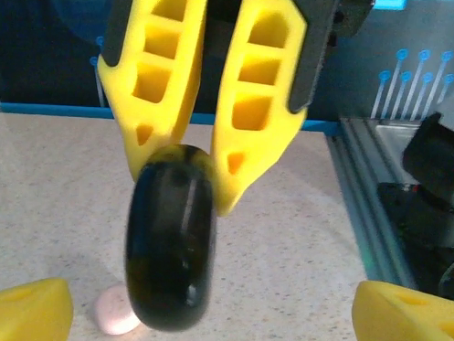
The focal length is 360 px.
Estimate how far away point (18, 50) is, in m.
0.690
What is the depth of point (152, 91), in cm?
10.8
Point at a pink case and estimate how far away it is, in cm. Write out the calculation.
Position in the image: (117, 309)
Edges: (105, 291), (123, 334)
Size in the image = √((123 − 105)² + (334 − 291)²) = 47 px
Real size ≈ 4.4 cm
Distance from the camera = focal length × real size / size in the image = 360 × 4.4 / 47 = 33.7 cm
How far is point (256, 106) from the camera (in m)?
0.102
